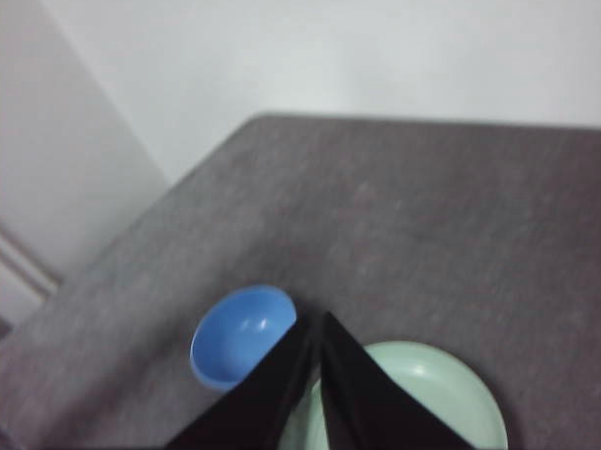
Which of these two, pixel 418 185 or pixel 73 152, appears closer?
pixel 418 185

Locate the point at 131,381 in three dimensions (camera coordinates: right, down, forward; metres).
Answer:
(-0.225, 0.209, 0.607)

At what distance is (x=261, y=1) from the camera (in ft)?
2.762

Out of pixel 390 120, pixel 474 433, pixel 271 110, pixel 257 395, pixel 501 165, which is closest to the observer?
pixel 257 395

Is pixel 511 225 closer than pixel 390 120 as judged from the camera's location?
Yes

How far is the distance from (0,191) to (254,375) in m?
1.426

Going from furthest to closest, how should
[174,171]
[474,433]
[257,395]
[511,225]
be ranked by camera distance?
[174,171] > [511,225] > [474,433] > [257,395]

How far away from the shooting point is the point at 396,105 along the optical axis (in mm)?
850

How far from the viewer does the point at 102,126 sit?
1.427m

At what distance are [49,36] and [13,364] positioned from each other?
36.82 inches

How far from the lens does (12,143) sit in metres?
1.241

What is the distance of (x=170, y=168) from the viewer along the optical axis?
1.600 meters

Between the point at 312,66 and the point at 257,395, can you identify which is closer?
the point at 257,395

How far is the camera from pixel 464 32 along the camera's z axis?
674mm

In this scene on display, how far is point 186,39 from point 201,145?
0.380 metres

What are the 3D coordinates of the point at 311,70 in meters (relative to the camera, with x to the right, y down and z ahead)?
(0.023, -0.315, 0.905)

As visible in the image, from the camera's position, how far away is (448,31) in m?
0.687

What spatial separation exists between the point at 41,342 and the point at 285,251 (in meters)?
0.415

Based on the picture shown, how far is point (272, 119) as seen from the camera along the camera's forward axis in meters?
1.037

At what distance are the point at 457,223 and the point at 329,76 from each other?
0.437 metres

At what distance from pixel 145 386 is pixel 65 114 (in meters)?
1.028

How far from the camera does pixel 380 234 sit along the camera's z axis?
64.8 centimetres

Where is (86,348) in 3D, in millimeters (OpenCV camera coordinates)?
(-319, 185, 681)
